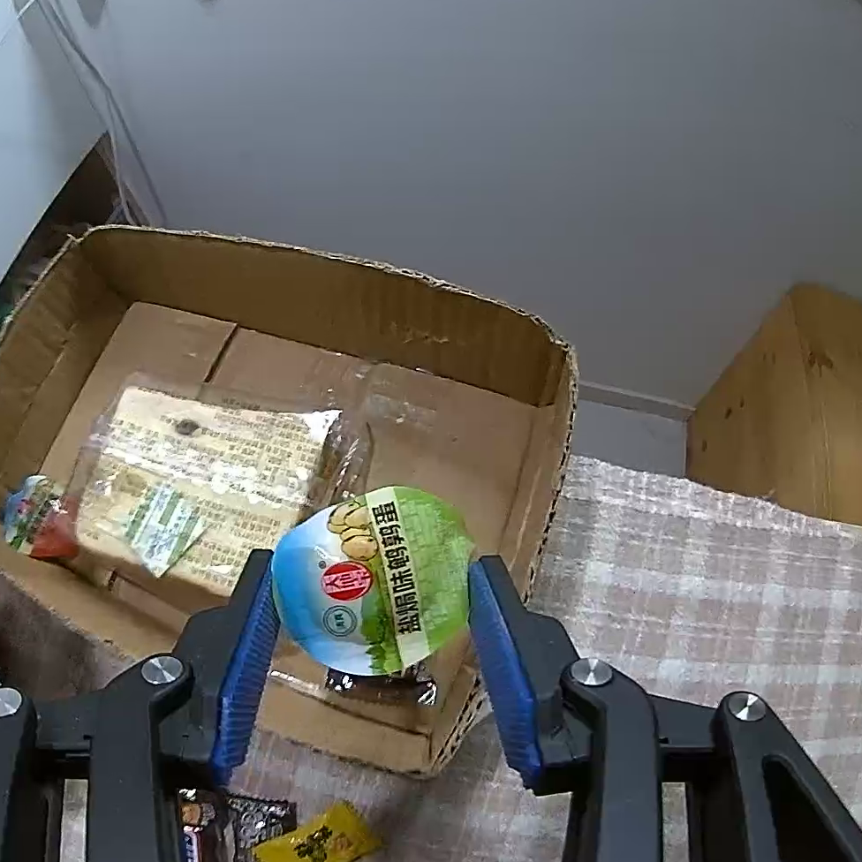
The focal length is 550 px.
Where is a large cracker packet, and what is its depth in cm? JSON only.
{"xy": [208, 464], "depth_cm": 21.5}
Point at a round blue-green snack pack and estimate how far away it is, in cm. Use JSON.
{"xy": [376, 570], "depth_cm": 11.0}
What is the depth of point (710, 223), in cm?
53.0
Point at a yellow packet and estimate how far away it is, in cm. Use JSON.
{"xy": [319, 843], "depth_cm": 17.6}
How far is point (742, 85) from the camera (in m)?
0.353
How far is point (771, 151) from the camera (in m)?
0.403
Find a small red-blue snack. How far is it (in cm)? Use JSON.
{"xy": [41, 512], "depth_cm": 23.0}
